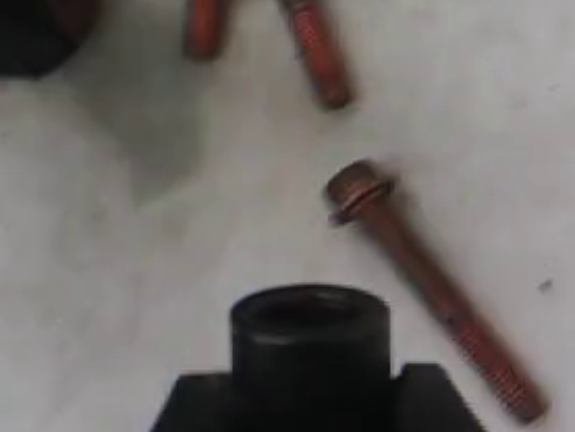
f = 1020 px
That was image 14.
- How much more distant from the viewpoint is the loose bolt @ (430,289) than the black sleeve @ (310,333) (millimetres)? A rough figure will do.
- The offset in depth of the loose bolt @ (430,289) relative to the black sleeve @ (310,333) is 137 mm.
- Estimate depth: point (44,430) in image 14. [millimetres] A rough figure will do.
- The camera is separated from point (44,430) in image 14 by 283 mm.
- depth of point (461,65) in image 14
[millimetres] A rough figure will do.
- Relative to the camera, point (461,65) in image 14 sits at a depth of 257 mm.
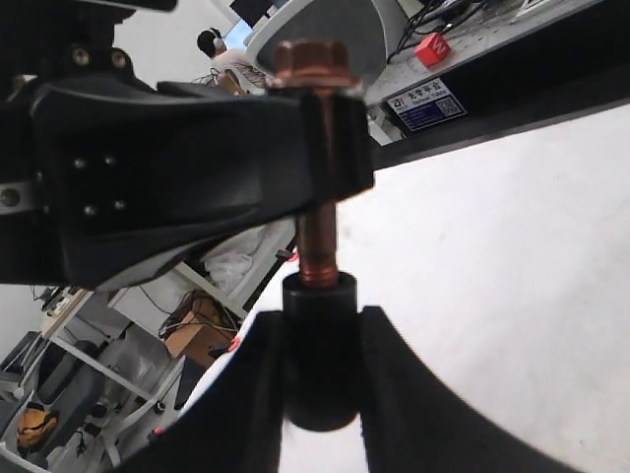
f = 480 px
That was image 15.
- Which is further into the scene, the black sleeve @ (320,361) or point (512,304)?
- Of the two, the black sleeve @ (320,361) and point (512,304), the farther is point (512,304).
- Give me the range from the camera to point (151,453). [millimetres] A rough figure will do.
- Measured from the camera, point (151,453) is 69 mm away.
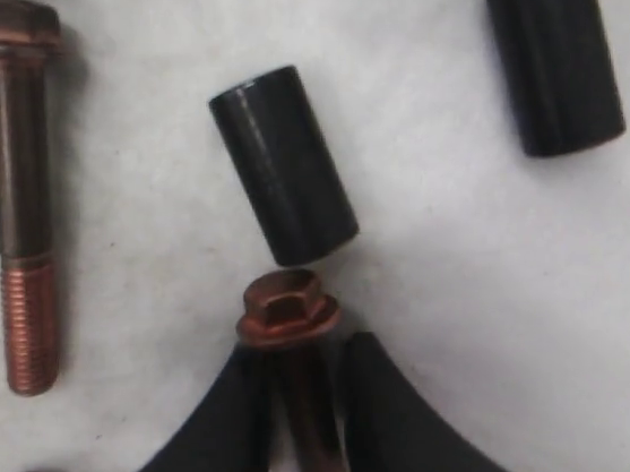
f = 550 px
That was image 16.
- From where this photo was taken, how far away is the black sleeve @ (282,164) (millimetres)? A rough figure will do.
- In camera coordinates, the black sleeve @ (282,164) has a depth of 86 mm.
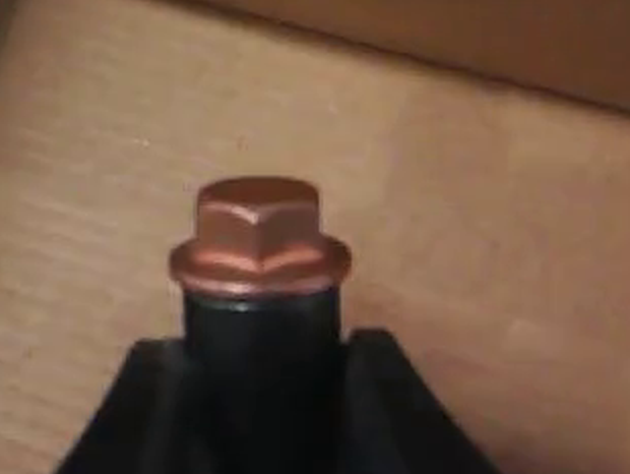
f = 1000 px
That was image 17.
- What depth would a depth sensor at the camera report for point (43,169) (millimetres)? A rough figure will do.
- Along the camera's viewing axis, point (43,169) is 173 mm out.
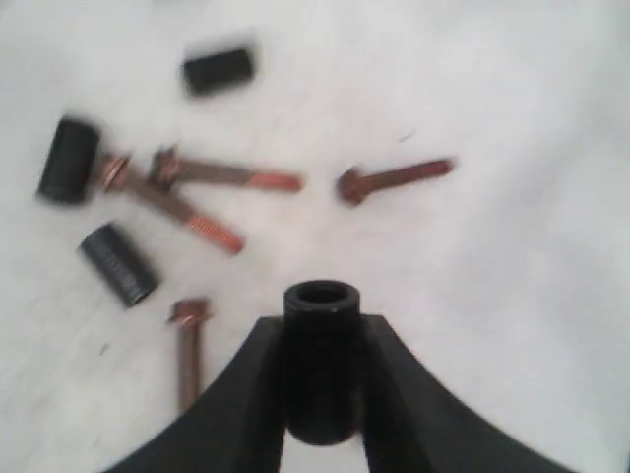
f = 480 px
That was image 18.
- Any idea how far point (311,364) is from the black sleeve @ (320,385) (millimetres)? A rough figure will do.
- Between point (311,364) and the black sleeve @ (320,385), the distance is 5 mm.
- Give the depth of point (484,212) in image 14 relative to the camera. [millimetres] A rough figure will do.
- The range from the camera to point (484,212) in image 14 is 251 mm.
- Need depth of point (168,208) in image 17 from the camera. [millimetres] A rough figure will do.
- The image puts point (168,208) in image 17 at a depth of 171 mm.
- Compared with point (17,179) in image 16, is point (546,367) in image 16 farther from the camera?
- yes
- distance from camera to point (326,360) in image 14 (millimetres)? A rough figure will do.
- The scene depth at point (326,360) in image 14 is 105 mm.
